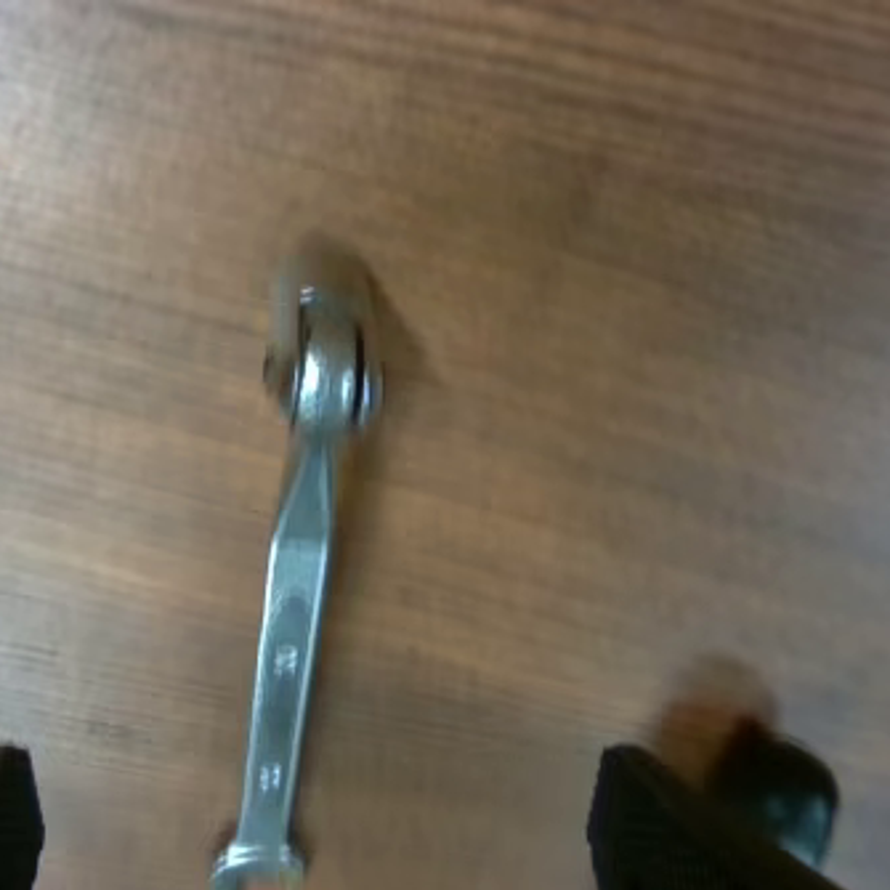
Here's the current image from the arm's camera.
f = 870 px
Range to the wrench near (317,370) in centimetres?
Approx. 11.8 centimeters.

What planar move lines the claw up with the wrench near (317,370), no forward motion in centimetres?
0.0 centimeters to the right and 3.4 centimeters up.

